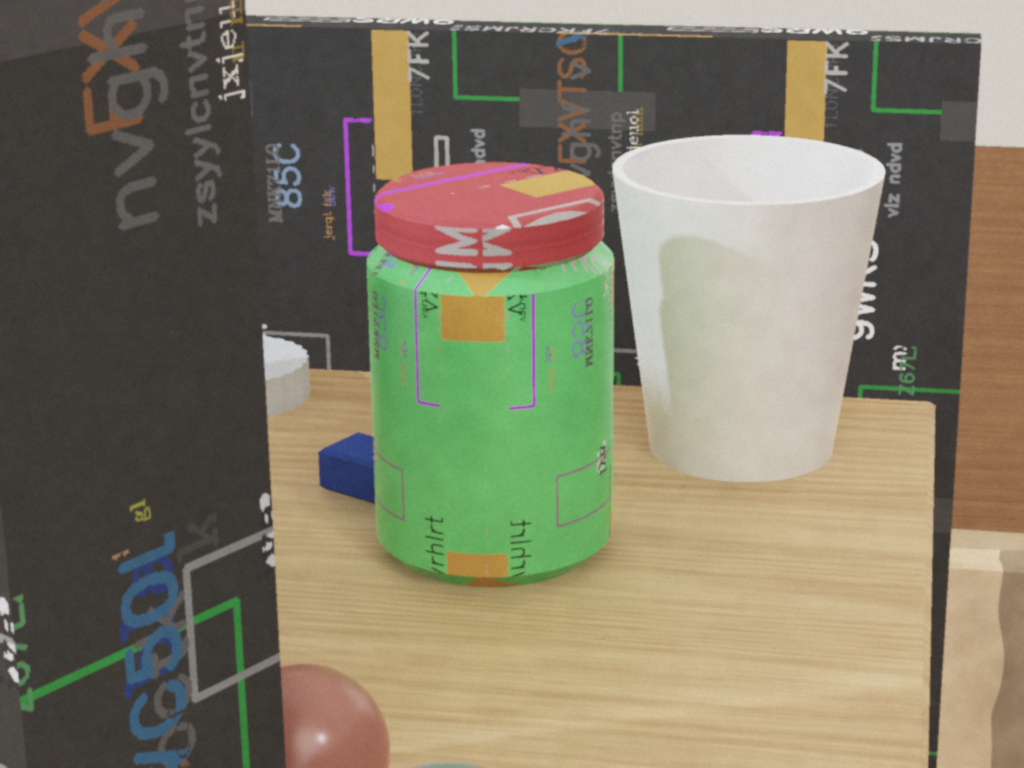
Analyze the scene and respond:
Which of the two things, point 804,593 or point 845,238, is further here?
point 845,238

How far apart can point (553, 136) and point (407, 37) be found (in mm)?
67

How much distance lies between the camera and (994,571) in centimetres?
180.7

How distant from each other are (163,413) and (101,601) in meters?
0.038

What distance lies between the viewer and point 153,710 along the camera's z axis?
0.445 metres

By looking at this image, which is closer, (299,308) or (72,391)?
(72,391)

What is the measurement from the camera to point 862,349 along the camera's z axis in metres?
0.851

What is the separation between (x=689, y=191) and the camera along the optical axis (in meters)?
0.737

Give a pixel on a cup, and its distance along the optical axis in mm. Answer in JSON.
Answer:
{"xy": [745, 296], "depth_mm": 674}

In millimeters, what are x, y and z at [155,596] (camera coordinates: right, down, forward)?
(-70, 42, 438)

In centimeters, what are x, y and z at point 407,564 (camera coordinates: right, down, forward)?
(-3.0, 5.2, 64.0)

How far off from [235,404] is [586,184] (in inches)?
8.19

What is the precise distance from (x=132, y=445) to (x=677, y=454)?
0.312 m

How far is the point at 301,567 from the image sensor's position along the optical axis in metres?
0.649

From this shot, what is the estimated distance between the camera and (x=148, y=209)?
41.5 centimetres

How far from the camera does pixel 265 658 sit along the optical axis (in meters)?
0.467

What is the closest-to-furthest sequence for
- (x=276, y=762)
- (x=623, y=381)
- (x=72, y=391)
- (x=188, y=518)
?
1. (x=72, y=391)
2. (x=188, y=518)
3. (x=276, y=762)
4. (x=623, y=381)

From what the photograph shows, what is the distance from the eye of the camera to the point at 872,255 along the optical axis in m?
0.838
